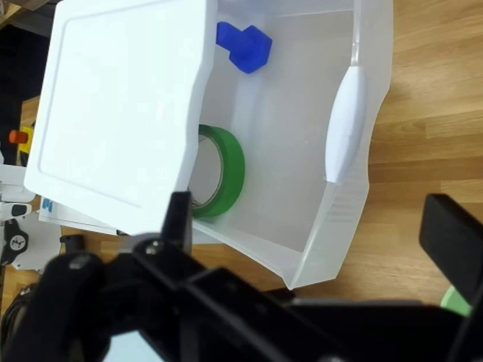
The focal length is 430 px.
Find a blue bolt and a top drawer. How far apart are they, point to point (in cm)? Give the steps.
Blue bolt: at (247, 48), depth ≈ 44.4 cm
Top drawer: at (300, 118), depth ≈ 42.7 cm
Offset in the image plane ≈ 9.2 cm
Depth offset = 44.4 - 42.7 = 1.7 cm
Total distance = √(offset in the image plane² + depth offset²) = √(9.2² + 1.7²) = 9.4 cm
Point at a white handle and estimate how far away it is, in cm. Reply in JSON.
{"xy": [346, 124], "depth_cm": 31.0}
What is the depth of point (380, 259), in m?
0.573
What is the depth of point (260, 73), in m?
0.469
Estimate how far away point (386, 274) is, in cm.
56.6
